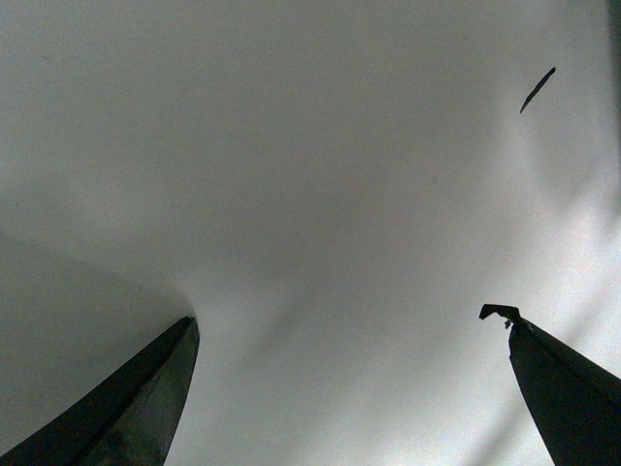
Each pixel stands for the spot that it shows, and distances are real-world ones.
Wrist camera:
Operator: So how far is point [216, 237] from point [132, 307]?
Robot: 26 millimeters
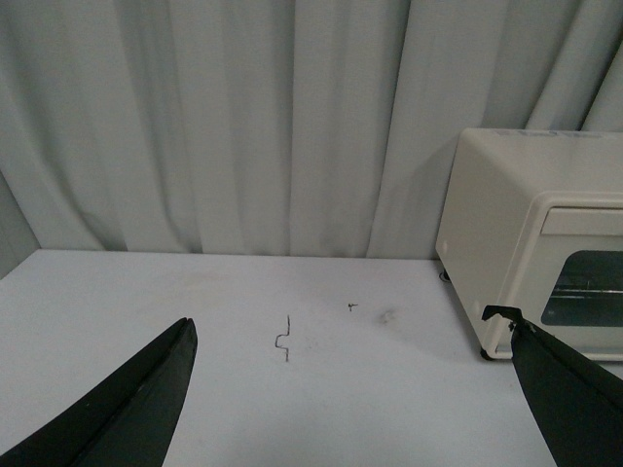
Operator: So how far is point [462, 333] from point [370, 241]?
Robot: 182 millimeters
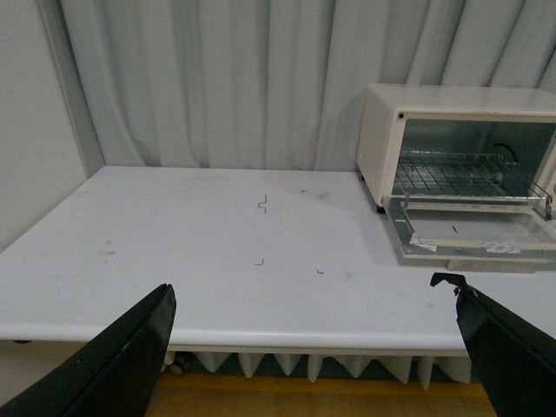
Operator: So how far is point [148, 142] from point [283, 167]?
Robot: 304 millimeters
